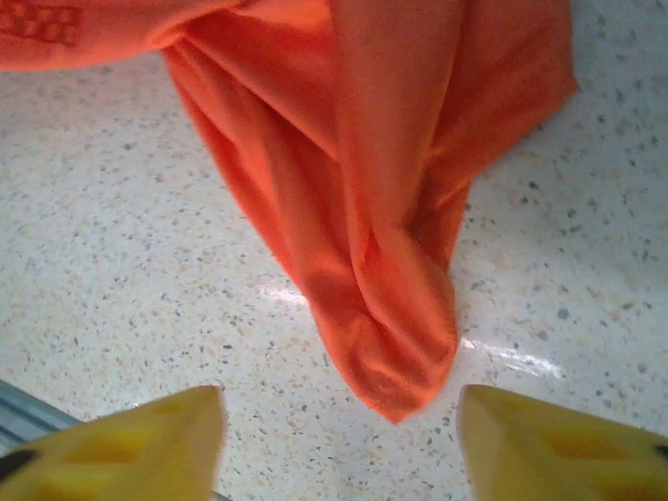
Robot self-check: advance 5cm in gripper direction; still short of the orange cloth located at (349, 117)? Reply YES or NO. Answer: YES
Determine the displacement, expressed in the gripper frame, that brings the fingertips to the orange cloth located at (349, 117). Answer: right: 0.3cm, up: 5.3cm and forward: 7.5cm
